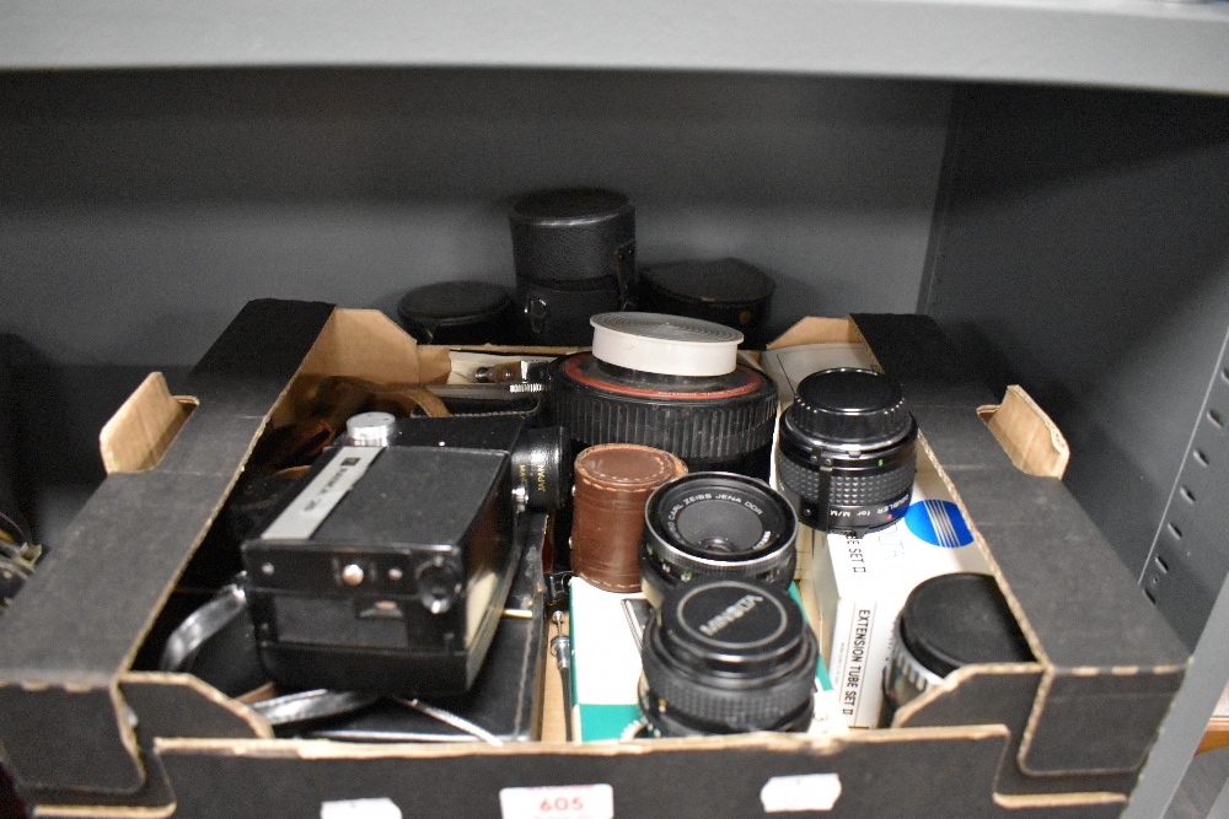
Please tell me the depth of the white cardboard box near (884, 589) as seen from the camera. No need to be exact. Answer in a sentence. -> From the viewpoint of this photo, the white cardboard box near (884, 589) is 51 centimeters away.
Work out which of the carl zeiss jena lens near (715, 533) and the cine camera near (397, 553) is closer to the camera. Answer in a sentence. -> Measured from the camera, the closer of the carl zeiss jena lens near (715, 533) and the cine camera near (397, 553) is the cine camera.
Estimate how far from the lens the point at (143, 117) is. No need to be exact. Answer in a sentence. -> Measured from the camera, the point at (143, 117) is 74 centimeters away.
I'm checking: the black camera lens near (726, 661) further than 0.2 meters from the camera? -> Yes
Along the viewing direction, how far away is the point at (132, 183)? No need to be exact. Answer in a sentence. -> The camera sees the point at (132, 183) at a depth of 76 centimeters.
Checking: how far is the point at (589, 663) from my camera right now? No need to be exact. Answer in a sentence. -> In this image, the depth of the point at (589, 663) is roughly 51 centimeters.
